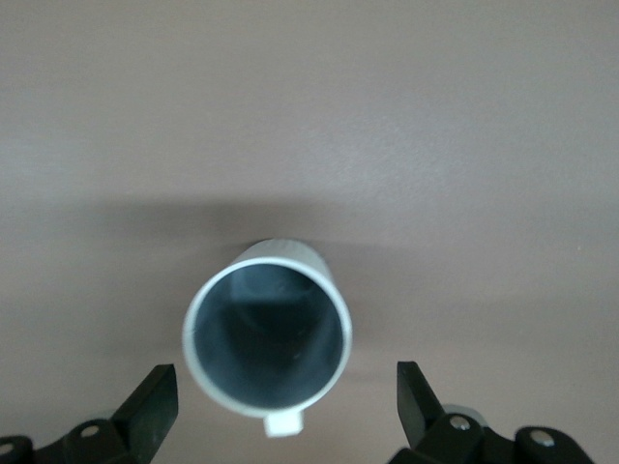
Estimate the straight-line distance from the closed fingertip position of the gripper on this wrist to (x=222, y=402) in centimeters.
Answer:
4.7

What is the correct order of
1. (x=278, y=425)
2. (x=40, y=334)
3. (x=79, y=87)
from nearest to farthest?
(x=278, y=425)
(x=79, y=87)
(x=40, y=334)

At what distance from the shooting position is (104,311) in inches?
10.98

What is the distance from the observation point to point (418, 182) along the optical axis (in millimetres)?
268

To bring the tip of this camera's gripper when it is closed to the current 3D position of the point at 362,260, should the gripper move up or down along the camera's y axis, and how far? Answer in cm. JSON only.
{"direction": "up", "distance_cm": 4.0}

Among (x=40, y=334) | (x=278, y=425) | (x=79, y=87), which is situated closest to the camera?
(x=278, y=425)

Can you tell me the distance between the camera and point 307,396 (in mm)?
187

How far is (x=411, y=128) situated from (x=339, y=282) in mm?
122

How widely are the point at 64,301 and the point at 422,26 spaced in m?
0.325

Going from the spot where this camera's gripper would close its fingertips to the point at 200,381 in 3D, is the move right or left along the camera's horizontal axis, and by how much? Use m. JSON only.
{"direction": "left", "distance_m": 0.043}

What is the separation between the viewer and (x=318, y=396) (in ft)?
0.595

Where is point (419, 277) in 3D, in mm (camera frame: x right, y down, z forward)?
(79, 33, 277)

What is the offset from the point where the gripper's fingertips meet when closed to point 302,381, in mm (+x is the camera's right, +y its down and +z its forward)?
(5, 22, 44)

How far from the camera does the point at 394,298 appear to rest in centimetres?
27.9

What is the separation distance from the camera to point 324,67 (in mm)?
257

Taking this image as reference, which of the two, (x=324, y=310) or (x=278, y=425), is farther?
(x=324, y=310)

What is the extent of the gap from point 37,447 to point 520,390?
1.250ft

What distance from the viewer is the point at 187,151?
10.40 inches

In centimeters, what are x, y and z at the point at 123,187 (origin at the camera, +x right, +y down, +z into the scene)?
(-13.5, -3.3, 26.7)

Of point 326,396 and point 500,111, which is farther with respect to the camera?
point 326,396

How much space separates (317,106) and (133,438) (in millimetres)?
219

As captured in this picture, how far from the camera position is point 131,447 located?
112mm

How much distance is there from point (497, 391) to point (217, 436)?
0.222 meters

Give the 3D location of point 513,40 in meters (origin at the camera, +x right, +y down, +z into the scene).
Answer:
(0.139, -0.134, 0.256)

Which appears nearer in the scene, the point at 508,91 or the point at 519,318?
the point at 508,91

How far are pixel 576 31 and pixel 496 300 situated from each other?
19.6cm

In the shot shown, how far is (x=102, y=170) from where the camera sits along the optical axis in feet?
0.871
